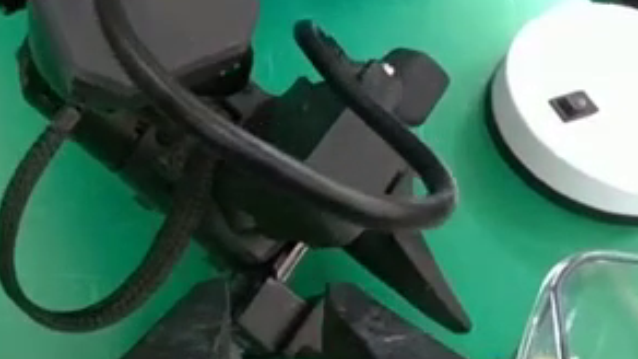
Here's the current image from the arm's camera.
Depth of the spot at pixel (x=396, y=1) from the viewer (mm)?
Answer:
447 mm.
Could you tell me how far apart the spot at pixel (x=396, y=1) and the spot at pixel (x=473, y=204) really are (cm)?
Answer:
14.6 cm.
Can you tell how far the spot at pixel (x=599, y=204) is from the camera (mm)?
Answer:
366 mm.
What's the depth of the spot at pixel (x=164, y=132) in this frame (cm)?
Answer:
25.7 cm.
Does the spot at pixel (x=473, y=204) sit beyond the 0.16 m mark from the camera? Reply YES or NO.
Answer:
YES.
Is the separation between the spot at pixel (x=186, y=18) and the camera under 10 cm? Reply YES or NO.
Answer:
NO.
